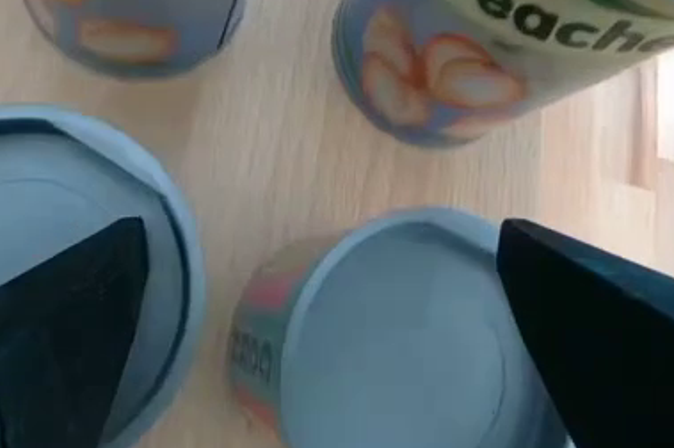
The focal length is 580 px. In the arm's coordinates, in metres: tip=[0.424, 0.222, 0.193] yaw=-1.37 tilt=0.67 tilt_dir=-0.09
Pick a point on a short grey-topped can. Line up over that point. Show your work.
Short grey-topped can: at (413, 333)
Where the gripper would land: (330, 239)
Gap right in the picture: about 0.016 m
Gap up in the picture: about -0.018 m
Picture right, in the arm's axes = (cos(yaw), sin(yaw)) = (cos(-1.37), sin(-1.37)) = (0.199, -0.980)
Picture up, in the arm's axes = (-sin(yaw), cos(yaw)) = (0.980, 0.199)
Move = gap right * picture right + gap up * picture up = 0.016 * (0.199, -0.980) + (-0.018) * (0.980, 0.199) = (-0.014, -0.019) m
Goal = tip + move = (0.424, 0.222) + (-0.014, -0.019) = (0.410, 0.203) m
Distance to move = sqrt((-0.014)^2 + (-0.019)^2) = 0.024 m
Lined up before moving (within 0.02 m)? 0.024 >= 0.02, so no
